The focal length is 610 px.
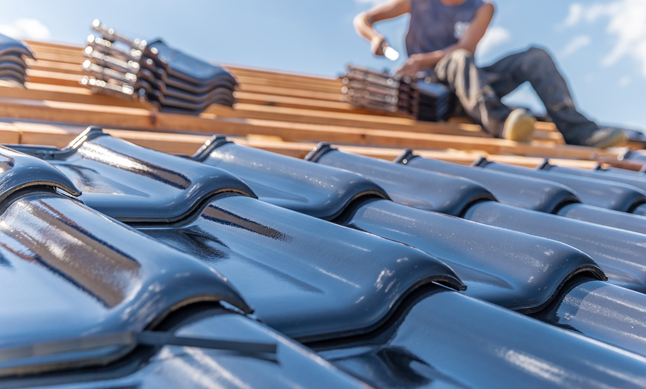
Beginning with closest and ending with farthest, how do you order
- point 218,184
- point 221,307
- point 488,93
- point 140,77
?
point 221,307 < point 218,184 < point 140,77 < point 488,93

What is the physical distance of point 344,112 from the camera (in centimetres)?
508

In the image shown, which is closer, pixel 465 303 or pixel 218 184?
pixel 465 303

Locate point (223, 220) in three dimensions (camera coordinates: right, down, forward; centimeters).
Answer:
(-19, 5, 115)

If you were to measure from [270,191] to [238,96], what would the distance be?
10.4 feet

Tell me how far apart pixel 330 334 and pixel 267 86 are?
4.92 metres

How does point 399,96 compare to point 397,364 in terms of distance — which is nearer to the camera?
point 397,364

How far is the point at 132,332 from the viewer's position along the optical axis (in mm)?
594

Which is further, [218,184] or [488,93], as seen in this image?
[488,93]

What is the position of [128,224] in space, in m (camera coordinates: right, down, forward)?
(-0.36, 0.06, 1.14)

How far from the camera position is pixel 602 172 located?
2969mm

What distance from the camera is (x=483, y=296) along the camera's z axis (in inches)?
38.6

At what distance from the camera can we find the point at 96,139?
68.7 inches

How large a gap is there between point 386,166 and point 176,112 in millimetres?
1994

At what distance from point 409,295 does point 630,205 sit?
1504mm

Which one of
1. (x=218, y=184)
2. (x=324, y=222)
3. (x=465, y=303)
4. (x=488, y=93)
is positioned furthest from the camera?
(x=488, y=93)

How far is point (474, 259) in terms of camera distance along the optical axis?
1146 millimetres

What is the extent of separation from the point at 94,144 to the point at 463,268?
3.64 ft

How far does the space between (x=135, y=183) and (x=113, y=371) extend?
0.84 m

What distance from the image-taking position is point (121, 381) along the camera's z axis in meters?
0.58

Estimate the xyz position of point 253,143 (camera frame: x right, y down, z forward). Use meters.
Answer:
(-0.30, -0.22, 2.61)

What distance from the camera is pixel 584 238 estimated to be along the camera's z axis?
1.40 meters

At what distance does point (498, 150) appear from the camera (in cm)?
417
